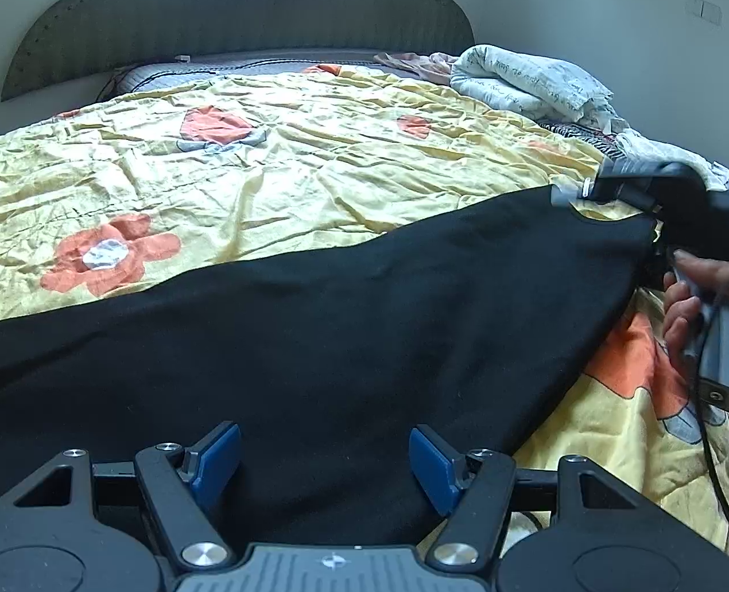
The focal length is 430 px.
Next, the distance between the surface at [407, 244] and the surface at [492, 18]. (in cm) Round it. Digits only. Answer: 228
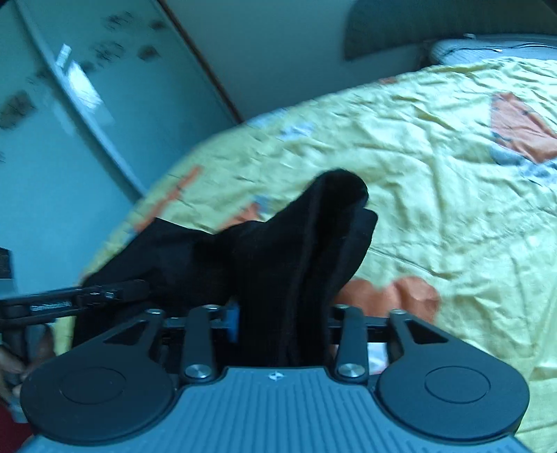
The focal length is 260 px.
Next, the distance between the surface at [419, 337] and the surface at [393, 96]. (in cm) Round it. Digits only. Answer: 42
